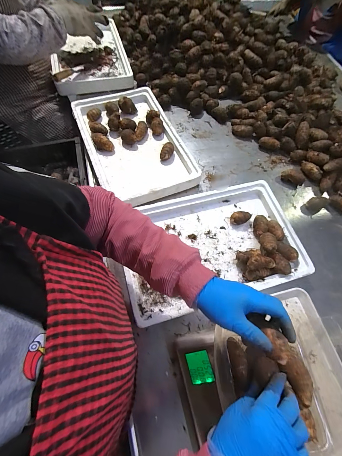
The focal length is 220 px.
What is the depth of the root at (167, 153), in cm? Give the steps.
Opposite edges: (170, 142), (162, 162)
Physical size ≈ 7.0 cm
Size in pixels = sqrt((170 - 162)^2 + (162 - 142)^2) = 22 px
Depth = focal length * physical size / size in pixels = 220 * 7.0 / 22 = 70.0 cm
